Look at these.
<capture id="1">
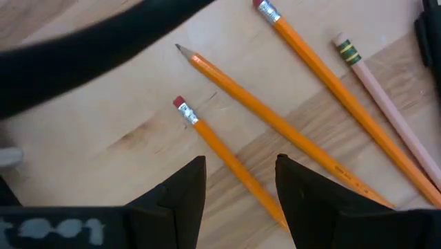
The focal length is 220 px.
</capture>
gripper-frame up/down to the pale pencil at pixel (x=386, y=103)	2 centimetres up.
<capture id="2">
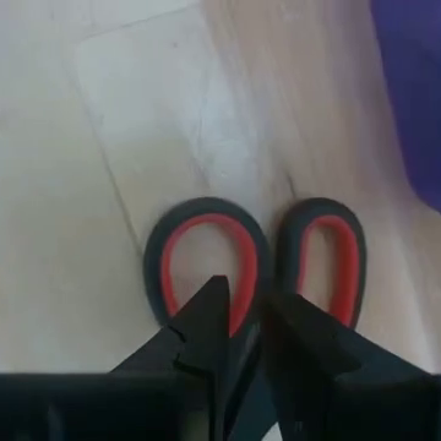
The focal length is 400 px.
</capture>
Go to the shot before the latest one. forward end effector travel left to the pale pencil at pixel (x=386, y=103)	4 centimetres.
